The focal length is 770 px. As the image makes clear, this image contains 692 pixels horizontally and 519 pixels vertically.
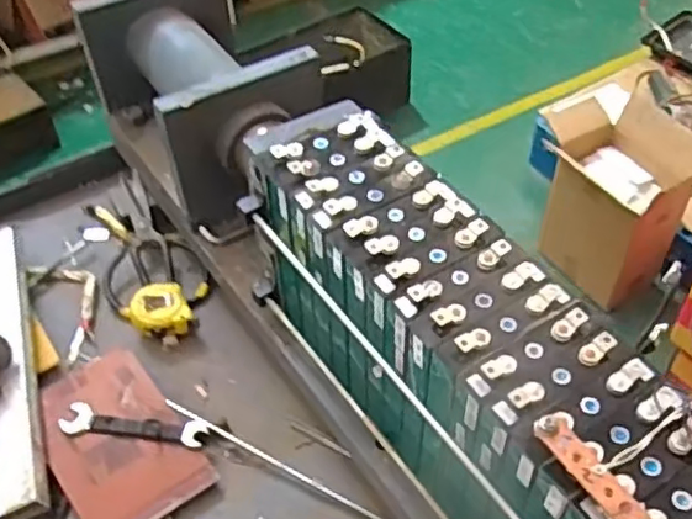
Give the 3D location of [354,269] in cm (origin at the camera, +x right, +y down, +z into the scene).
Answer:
(0.9, 0.9, 67.4)

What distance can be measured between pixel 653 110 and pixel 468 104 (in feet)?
2.347

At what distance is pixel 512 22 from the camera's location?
8.749 feet

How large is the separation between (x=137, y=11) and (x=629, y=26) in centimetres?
205.4

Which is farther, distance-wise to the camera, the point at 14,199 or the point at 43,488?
the point at 14,199

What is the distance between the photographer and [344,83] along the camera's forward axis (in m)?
2.174

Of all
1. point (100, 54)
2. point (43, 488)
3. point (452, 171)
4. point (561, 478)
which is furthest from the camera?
point (452, 171)

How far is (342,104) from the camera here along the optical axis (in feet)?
2.678

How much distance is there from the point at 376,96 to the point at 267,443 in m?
1.528

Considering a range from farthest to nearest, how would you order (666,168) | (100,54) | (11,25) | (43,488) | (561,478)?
(11,25), (666,168), (100,54), (43,488), (561,478)

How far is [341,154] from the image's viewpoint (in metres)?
0.765

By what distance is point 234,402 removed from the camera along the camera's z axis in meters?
0.912

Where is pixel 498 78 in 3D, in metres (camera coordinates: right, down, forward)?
(0.498, -0.585, 2.477)

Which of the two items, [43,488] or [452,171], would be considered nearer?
[43,488]

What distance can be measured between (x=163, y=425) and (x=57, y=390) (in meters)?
0.136

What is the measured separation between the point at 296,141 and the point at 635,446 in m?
0.433

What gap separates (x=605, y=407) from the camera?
21.82 inches

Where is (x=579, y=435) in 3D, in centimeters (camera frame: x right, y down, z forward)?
(17.0, 12.8, 53.8)

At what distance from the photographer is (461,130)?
2.262 m

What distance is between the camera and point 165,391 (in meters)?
0.916

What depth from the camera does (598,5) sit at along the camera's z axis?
268.5 centimetres

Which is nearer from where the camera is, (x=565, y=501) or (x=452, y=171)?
(x=565, y=501)

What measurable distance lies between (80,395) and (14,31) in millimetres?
2066
